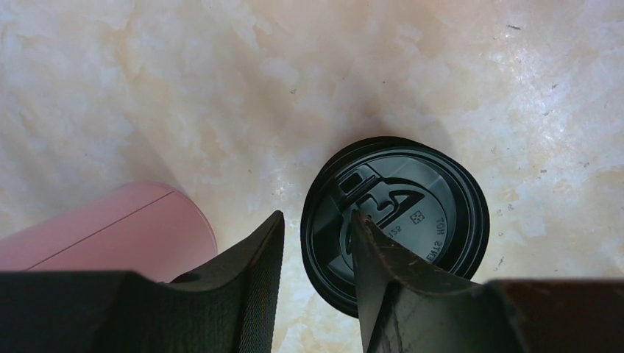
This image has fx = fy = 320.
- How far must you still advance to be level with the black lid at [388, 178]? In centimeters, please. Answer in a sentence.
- Along the tool axis, the black lid at [388, 178] sits beyond the tool tip by 1.8 centimeters.
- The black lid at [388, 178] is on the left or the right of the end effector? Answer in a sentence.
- The black lid at [388, 178] is positioned to the gripper's right.
